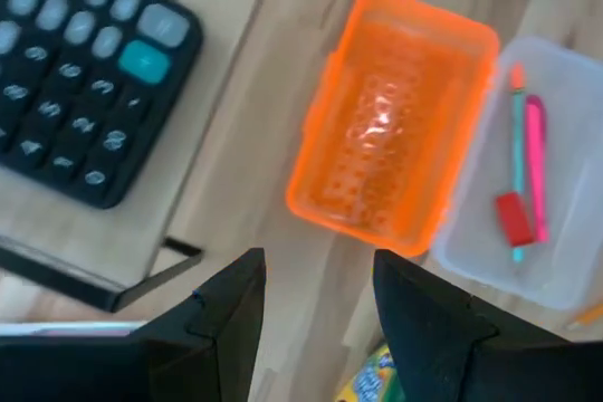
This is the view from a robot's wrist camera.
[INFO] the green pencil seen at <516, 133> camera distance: 34.5 cm
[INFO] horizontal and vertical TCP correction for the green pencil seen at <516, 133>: right 20.4 cm / up 0.2 cm
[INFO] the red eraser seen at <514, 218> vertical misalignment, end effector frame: down 7.1 cm
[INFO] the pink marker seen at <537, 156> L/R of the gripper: right
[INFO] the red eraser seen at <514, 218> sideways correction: right 19.5 cm
